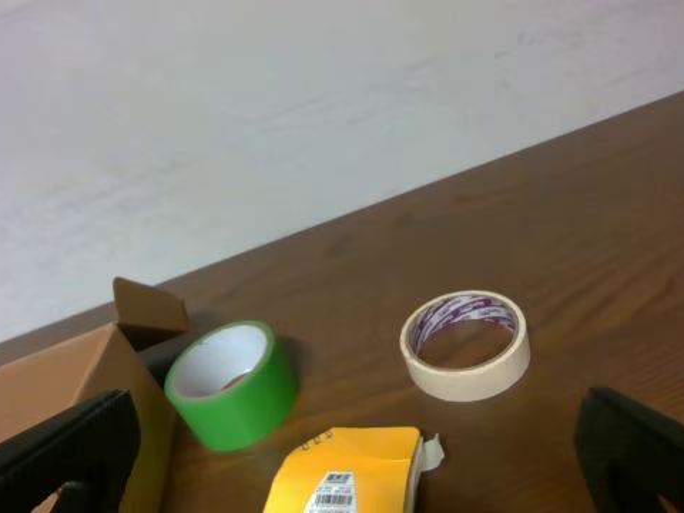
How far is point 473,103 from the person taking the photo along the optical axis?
58.4 centimetres

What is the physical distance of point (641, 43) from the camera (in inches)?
22.55

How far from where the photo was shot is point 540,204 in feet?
1.592

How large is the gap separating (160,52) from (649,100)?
0.625m

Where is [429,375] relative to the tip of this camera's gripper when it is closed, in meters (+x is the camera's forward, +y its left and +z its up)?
(0.213, -0.056, -0.045)

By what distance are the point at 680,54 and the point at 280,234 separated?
577mm

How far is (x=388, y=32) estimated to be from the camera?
0.535m

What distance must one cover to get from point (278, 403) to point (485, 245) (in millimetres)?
250

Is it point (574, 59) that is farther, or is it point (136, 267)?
point (136, 267)

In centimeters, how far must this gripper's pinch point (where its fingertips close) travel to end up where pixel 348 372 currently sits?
27.7

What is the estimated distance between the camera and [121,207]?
0.595 metres

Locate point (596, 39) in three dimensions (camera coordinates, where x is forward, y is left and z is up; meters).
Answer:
(0.564, -0.318, 0.272)

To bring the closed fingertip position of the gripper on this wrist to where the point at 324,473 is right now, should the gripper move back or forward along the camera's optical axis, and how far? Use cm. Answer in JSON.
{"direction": "forward", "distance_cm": 16.7}

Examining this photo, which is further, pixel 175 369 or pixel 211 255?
pixel 211 255

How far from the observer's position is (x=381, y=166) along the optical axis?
23.95 inches

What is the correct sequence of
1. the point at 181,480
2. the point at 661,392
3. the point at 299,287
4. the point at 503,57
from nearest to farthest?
1. the point at 661,392
2. the point at 181,480
3. the point at 299,287
4. the point at 503,57

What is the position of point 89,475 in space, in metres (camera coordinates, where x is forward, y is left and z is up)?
(0.083, 0.045, -0.039)

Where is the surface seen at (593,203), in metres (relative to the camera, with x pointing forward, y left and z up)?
(0.454, -0.252, 0.054)

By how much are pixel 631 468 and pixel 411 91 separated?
0.550 metres

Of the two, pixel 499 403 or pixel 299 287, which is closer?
pixel 499 403

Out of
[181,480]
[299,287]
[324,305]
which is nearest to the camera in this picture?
[181,480]

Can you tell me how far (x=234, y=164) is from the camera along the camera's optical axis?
1.924ft

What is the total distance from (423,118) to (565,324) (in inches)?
13.56

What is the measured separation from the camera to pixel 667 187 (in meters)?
0.434

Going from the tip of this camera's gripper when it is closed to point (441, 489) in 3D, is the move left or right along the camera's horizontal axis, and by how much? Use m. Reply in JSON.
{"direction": "right", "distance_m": 0.054}

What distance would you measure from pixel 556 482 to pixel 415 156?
44.6cm

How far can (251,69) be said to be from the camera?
538mm
